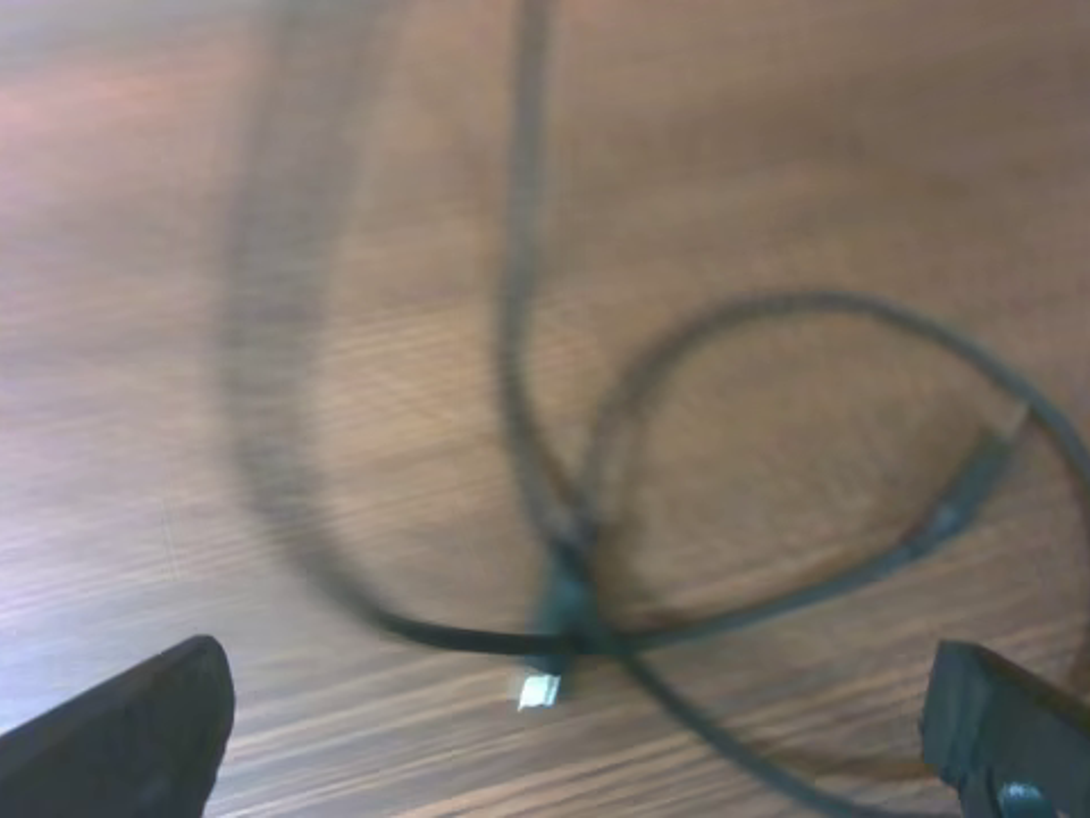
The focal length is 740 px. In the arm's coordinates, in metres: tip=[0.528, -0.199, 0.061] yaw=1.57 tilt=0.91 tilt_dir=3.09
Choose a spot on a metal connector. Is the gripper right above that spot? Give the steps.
Metal connector: at (539, 685)
Going straight down, the gripper lands at: (570, 721)
Offset right in the picture ≈ -0.007 m
Offset up in the picture ≈ 0.008 m
Picture right, in the arm's axes = (cos(yaw), sin(yaw)) = (cos(1.57), sin(1.57)) = (0.001, 1.000)
Picture up, in the arm's axes = (-sin(yaw), cos(yaw)) = (-1.000, 0.001)
Move = offset right * picture right + offset up * picture up = -0.007 * (0.001, 1.000) + 0.008 * (-1.000, 0.001) = (-0.008, -0.007) m
Goal = tip + move = (0.528, -0.199) + (-0.008, -0.007) = (0.520, -0.206) m
Length of the move = sqrt((-0.008)^2 + (-0.007)^2) = 0.011 m
Lined up (within 0.02 m)? 0.011 < 0.02, so yes
